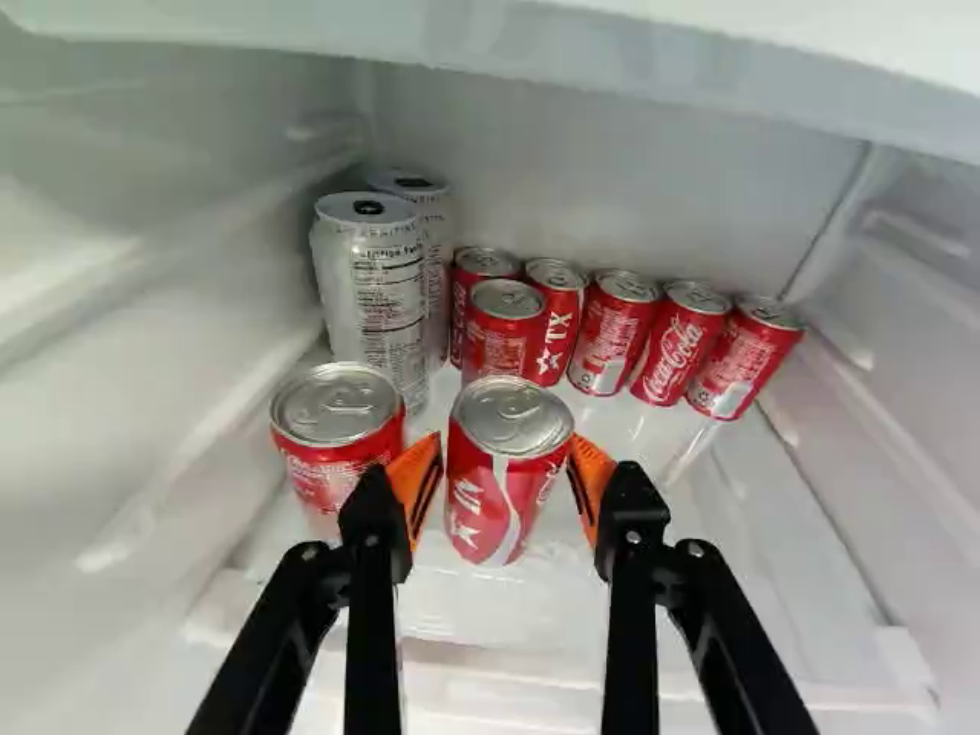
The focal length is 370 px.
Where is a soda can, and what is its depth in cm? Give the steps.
Position in the image: (512, 427)
Opposite edges: (448, 454), (550, 488)
Size in pixels = √((550 - 448)² + (488 - 454)²) = 108 px
Physical size ≈ 5.2 cm
Distance from the camera = focal length × physical size / size in pixels = 370 × 5.2 / 108 = 17.8 cm
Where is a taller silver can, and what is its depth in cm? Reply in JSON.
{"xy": [365, 244], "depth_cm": 18.8}
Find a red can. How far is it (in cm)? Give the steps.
Position in the image: (763, 329)
Opposite edges: (714, 417), (778, 302)
Size in pixels = √((778 - 714)² + (417 - 302)²) = 132 px
Physical size ≈ 10.8 cm
Distance from the camera = focal length × physical size / size in pixels = 370 × 10.8 / 132 = 30.3 cm
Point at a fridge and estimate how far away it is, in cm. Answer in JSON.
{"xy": [770, 149], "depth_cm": 25.0}
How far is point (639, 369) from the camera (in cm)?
33.1
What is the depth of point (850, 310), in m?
0.276
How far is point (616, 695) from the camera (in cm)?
8.1
